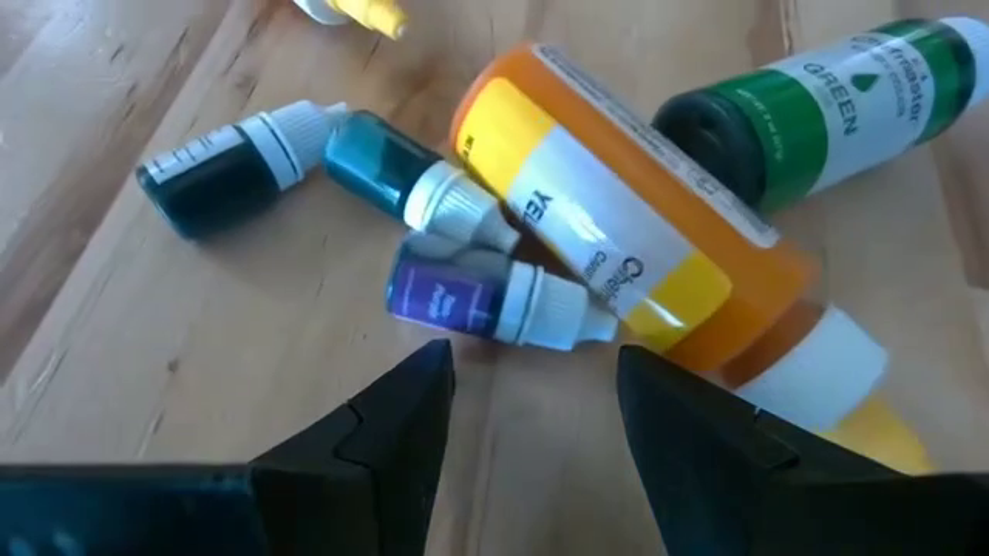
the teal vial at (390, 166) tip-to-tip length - 5.1 centimeters
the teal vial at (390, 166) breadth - 1.7 centimeters
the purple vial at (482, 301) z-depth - 10.0 centimeters
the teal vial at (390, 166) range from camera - 11.2 centimeters
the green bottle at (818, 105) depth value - 11.0 centimeters
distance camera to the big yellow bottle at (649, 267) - 9.3 centimeters
